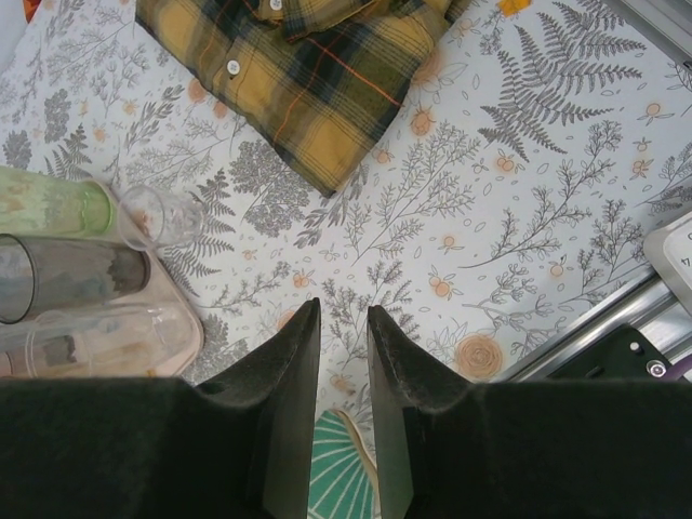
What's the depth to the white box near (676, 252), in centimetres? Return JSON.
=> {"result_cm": 27.8}
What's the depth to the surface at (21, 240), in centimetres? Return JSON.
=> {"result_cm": 37.2}
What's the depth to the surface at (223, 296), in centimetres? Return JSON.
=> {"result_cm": 46.6}
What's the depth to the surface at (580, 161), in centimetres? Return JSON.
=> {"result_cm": 33.1}
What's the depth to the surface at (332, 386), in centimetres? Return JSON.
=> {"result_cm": 42.0}
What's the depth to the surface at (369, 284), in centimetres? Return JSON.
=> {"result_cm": 40.1}
